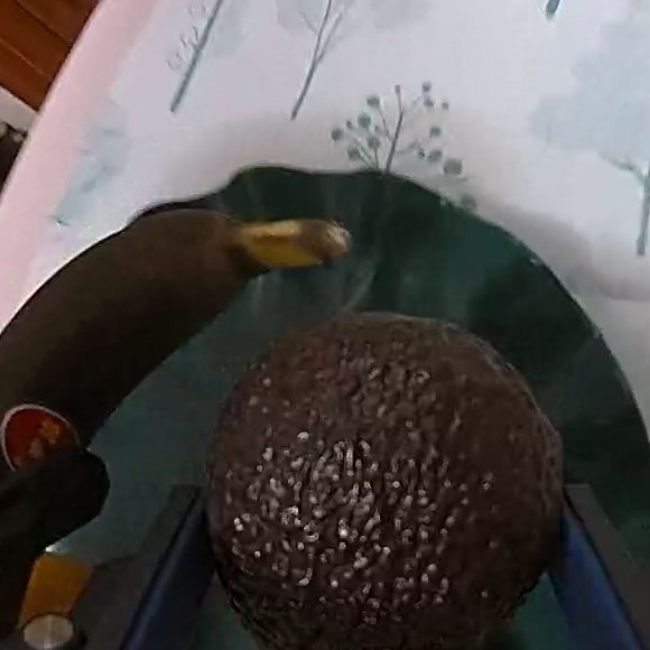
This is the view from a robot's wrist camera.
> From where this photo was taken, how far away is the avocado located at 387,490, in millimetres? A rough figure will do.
96 millimeters
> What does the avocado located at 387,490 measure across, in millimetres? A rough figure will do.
60 millimeters
